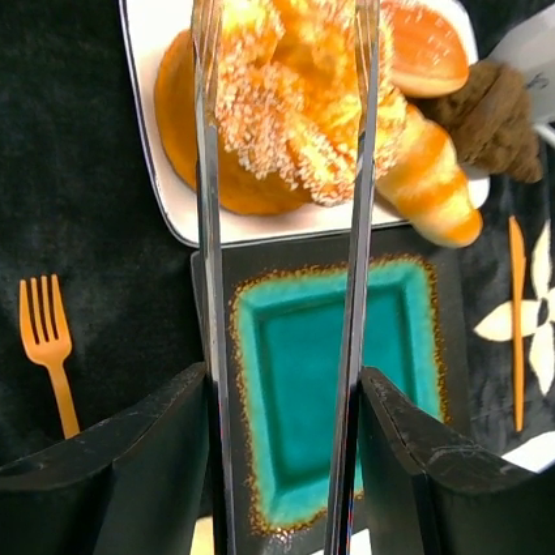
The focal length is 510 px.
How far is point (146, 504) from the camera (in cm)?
9.0
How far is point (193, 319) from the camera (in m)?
0.300
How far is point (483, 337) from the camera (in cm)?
42.7
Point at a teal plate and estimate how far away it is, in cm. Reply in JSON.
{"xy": [284, 286], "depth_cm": 32.5}
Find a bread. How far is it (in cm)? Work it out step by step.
Position in the image: (426, 186)
Endpoints: (401, 212), (456, 157)
Size in pixels = √((456 − 401)² + (212 − 157)²) = 78 px
True size ≈ 5.0 cm
Distance = focal length × true size / size in pixels = 510 × 5.0 / 78 = 32.7 cm
